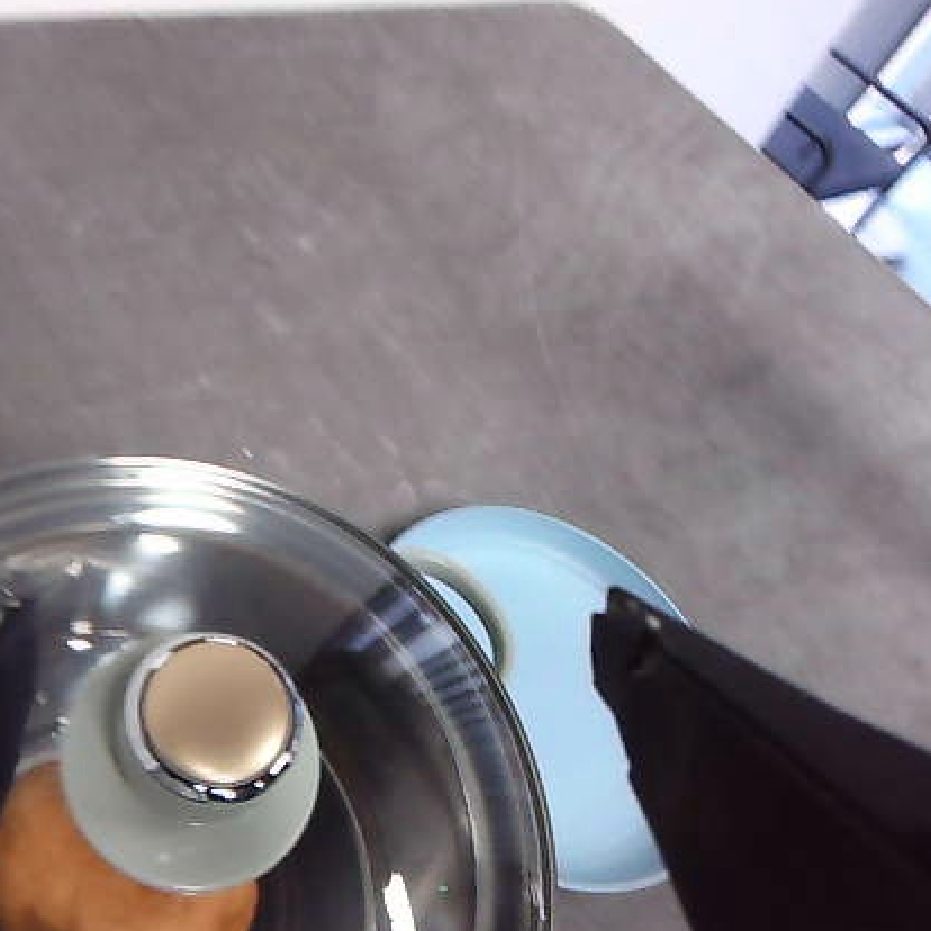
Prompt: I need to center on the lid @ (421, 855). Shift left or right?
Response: right

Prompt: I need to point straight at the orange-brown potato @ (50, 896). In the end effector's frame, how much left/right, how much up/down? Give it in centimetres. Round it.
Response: 8 to the left, 16 down

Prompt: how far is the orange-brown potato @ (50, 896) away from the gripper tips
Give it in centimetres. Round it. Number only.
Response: 21

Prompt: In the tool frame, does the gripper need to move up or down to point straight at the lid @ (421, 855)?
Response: down

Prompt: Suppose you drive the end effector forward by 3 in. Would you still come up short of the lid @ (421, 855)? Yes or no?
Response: yes

